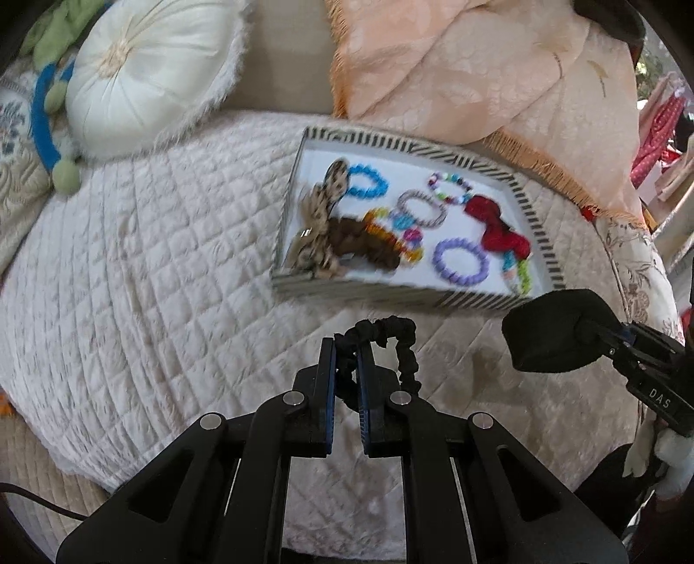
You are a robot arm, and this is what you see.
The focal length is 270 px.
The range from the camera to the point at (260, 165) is 31 centimeters.
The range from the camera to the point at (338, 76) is 32 centimeters.
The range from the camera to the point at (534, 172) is 41 centimeters.
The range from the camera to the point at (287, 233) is 25 centimeters.
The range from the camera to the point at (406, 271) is 25 centimeters.
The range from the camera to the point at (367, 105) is 37 centimeters.
